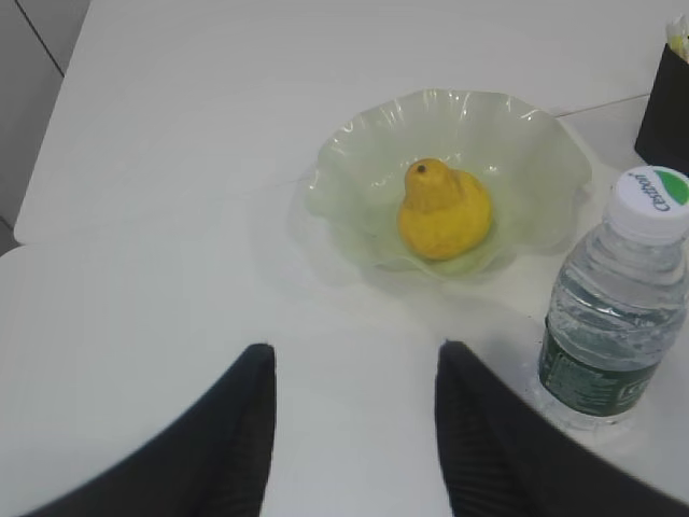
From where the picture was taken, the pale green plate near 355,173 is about 0.482 metres away.
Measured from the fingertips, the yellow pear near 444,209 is 0.285 metres away.
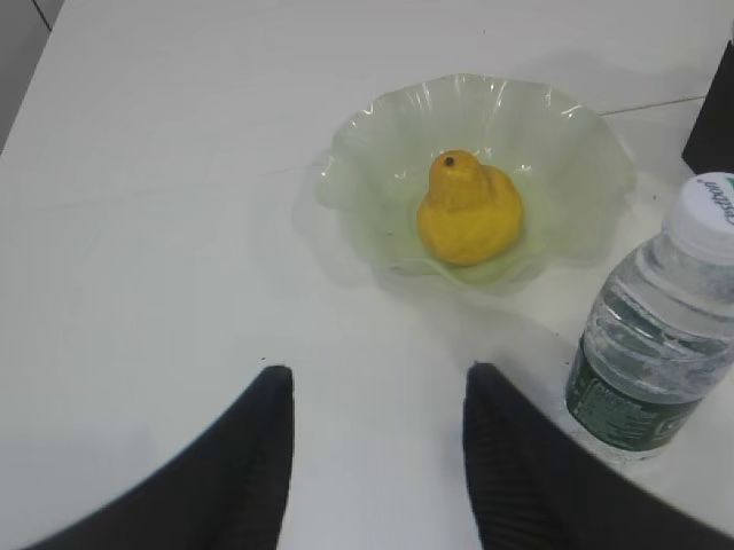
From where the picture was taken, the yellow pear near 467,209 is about 0.368 metres away.
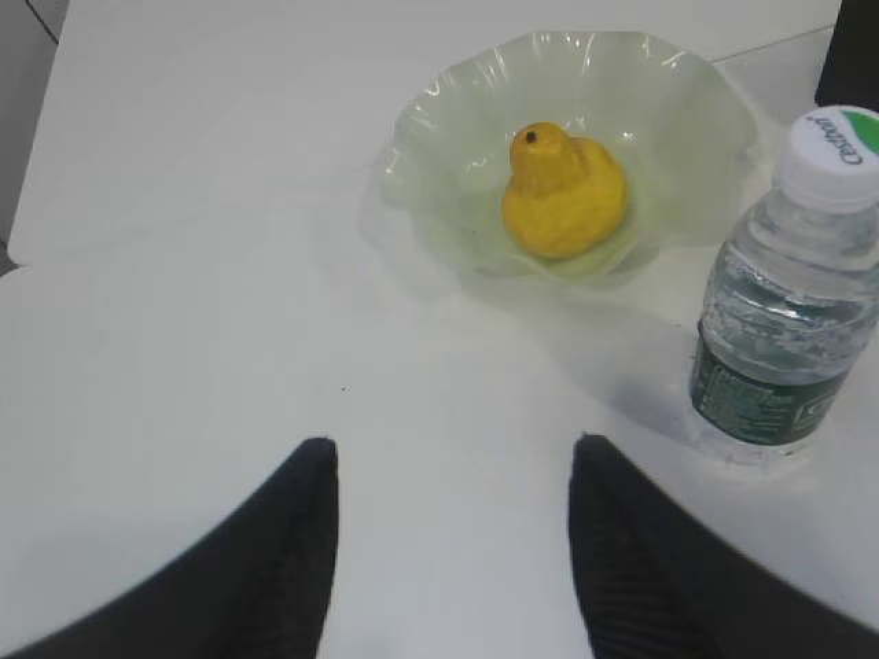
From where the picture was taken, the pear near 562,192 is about 0.376 metres away.
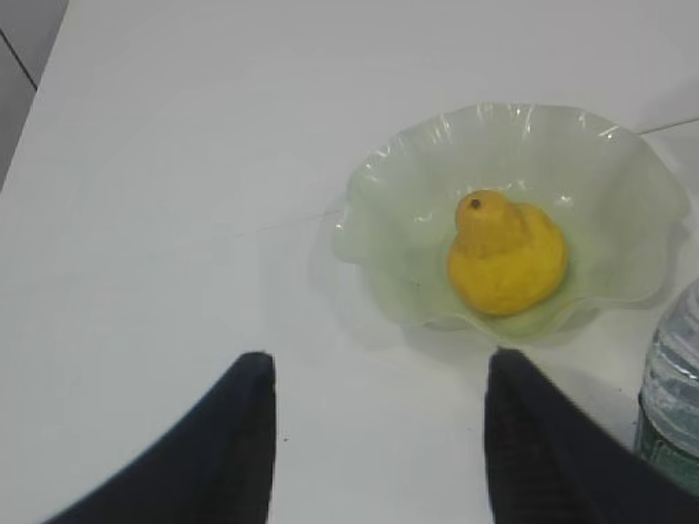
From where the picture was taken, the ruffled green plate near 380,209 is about 0.487 metres away.
